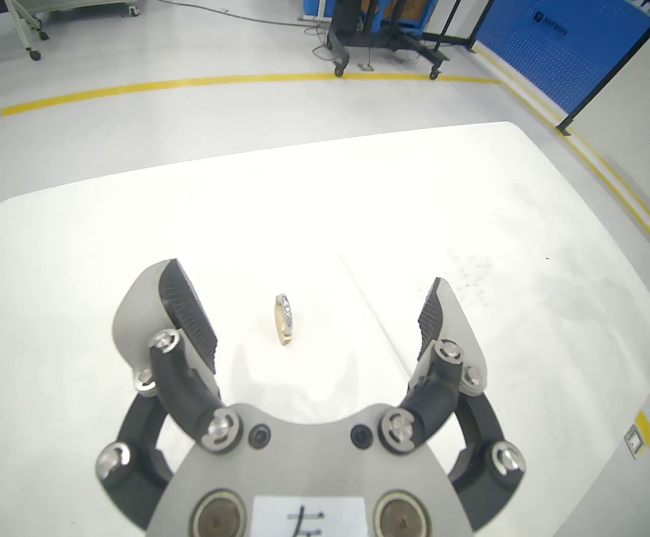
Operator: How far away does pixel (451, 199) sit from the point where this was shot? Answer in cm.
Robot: ~40.2 cm
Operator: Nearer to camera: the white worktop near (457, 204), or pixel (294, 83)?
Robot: the white worktop near (457, 204)
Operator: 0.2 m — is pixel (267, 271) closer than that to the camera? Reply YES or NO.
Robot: NO
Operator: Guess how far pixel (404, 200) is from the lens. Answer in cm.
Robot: ~37.9 cm
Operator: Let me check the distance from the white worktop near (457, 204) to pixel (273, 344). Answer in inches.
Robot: ~14.4 in
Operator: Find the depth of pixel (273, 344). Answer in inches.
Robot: ~10.0 in
